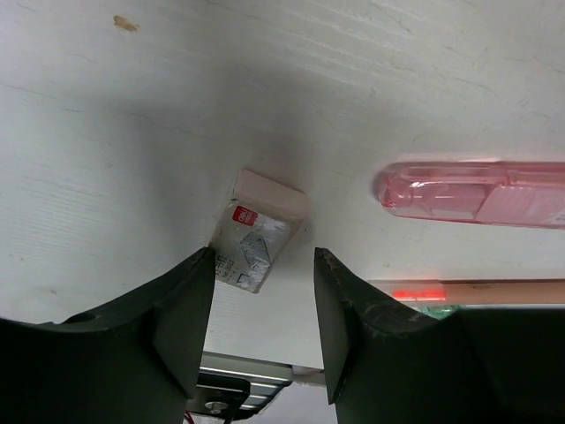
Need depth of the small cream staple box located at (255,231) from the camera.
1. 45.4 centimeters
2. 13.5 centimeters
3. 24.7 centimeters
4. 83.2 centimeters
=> 2. 13.5 centimeters
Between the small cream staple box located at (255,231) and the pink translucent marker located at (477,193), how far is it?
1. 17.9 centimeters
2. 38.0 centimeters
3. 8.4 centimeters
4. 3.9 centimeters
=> 3. 8.4 centimeters
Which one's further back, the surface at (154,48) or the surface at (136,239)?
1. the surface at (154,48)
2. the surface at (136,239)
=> 2. the surface at (136,239)
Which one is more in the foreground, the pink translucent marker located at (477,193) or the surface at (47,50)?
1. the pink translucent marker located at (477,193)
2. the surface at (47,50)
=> 2. the surface at (47,50)
